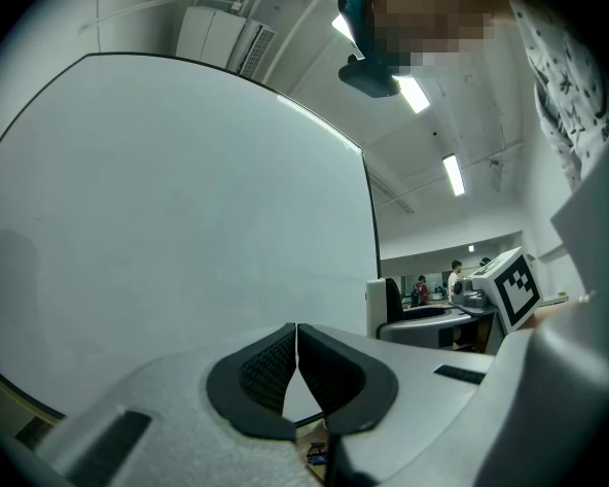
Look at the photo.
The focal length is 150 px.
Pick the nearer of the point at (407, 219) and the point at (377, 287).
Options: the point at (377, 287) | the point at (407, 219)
the point at (377, 287)

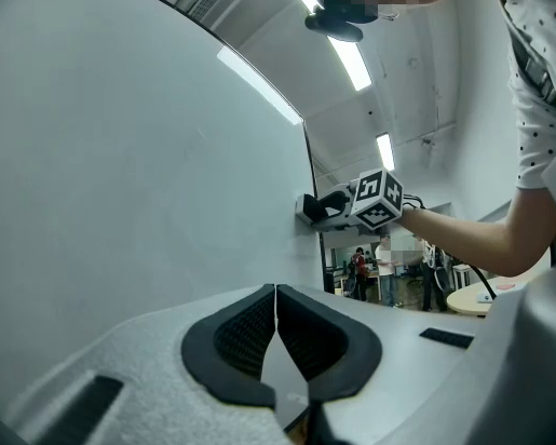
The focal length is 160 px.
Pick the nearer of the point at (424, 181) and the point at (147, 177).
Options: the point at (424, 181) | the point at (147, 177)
the point at (147, 177)

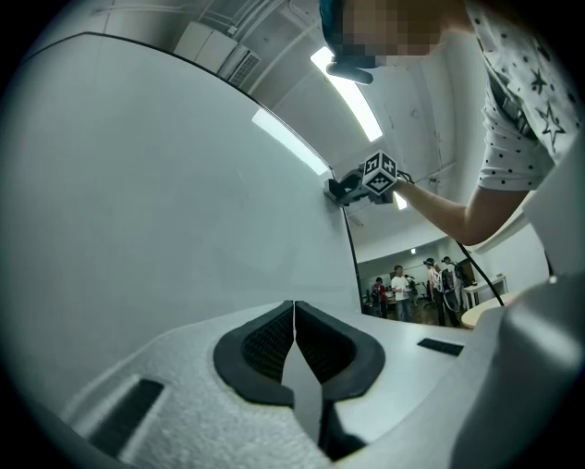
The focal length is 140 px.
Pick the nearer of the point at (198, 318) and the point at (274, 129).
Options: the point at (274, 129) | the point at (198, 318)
the point at (198, 318)

